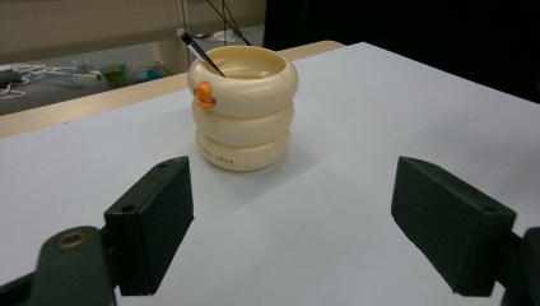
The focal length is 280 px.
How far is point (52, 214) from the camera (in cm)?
22.5
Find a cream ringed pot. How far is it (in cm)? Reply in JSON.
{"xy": [243, 107], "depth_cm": 22.7}
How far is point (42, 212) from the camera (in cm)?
22.6
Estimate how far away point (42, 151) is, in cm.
28.4
